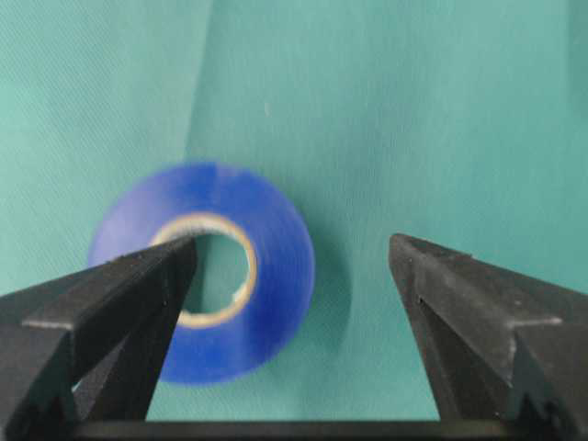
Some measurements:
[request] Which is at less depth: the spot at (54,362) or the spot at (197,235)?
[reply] the spot at (54,362)
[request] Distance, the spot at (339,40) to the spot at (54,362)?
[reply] around 179mm
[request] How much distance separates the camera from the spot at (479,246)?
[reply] around 212mm
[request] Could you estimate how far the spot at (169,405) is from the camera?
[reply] around 205mm
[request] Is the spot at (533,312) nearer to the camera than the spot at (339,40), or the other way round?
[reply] the spot at (533,312)
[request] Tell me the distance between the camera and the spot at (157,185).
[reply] around 205mm
